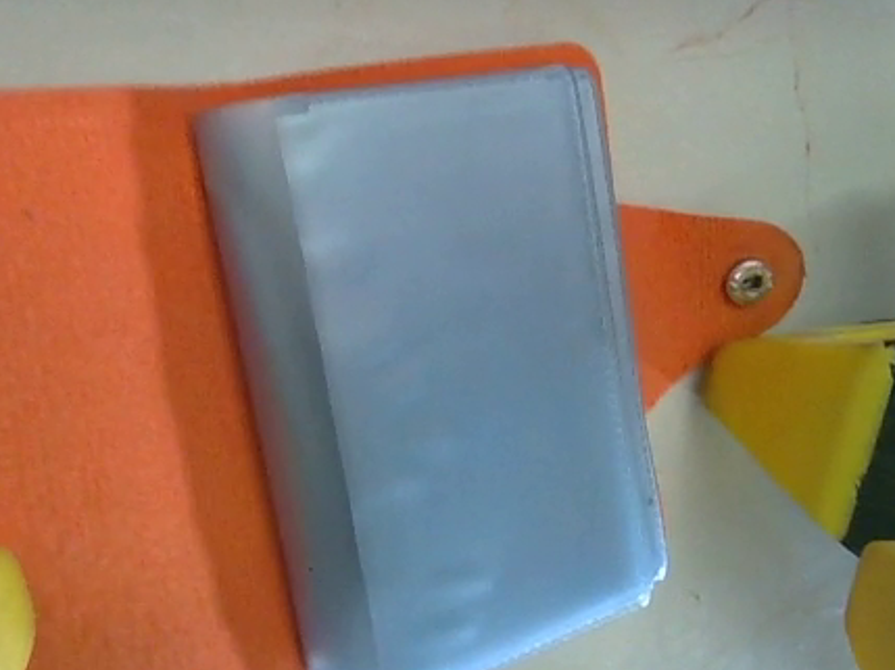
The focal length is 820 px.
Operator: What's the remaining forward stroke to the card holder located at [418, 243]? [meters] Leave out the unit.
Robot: 0.044
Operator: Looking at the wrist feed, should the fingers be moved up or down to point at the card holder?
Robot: up
